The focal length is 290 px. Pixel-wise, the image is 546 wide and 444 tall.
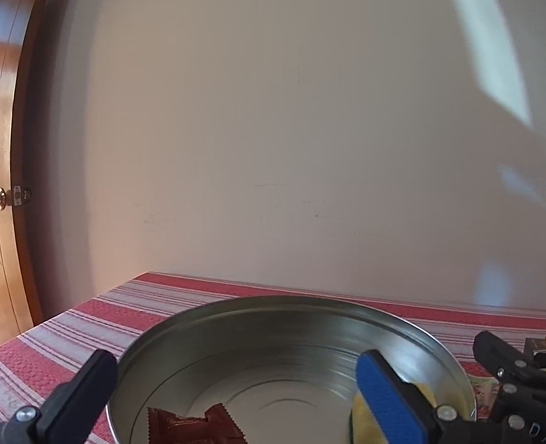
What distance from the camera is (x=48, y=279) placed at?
26.33 inches

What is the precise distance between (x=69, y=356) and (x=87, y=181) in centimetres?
47.4

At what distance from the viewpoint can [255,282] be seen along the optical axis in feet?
1.75

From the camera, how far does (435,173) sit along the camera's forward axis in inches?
16.93

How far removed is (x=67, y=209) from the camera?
618 millimetres

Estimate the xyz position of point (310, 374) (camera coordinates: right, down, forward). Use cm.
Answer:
(4.0, 14.5, 25.6)

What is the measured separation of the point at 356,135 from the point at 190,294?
386 millimetres

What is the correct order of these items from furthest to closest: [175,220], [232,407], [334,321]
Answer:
[175,220], [334,321], [232,407]

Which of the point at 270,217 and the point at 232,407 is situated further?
the point at 270,217

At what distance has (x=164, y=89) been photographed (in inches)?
20.59

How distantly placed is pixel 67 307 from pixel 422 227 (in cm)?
88.8

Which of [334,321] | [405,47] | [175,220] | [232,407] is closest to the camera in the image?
[232,407]

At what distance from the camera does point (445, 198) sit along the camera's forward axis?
0.43 meters

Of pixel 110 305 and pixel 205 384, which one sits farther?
pixel 110 305

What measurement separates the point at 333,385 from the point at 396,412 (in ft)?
0.63

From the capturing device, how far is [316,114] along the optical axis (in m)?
0.47

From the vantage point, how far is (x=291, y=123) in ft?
1.57

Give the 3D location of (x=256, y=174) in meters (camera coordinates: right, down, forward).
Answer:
(-0.028, -0.083, 0.505)

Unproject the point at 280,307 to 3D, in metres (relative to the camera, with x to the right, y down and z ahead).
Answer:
(0.009, 0.091, 0.302)

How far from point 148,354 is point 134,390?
3.6 cm

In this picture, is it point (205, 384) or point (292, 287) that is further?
point (292, 287)

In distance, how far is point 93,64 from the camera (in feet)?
1.82

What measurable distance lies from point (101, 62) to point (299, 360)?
74.7 centimetres
